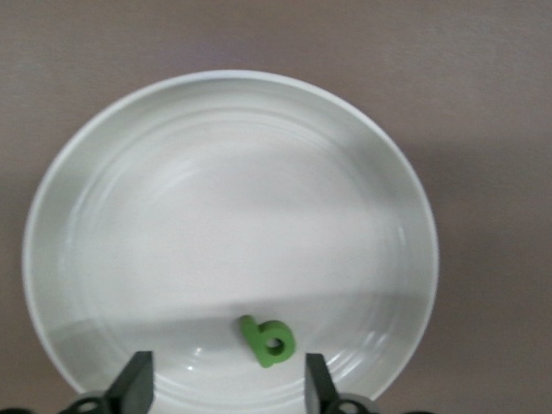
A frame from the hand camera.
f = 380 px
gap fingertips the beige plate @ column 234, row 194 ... 8.4 centimeters
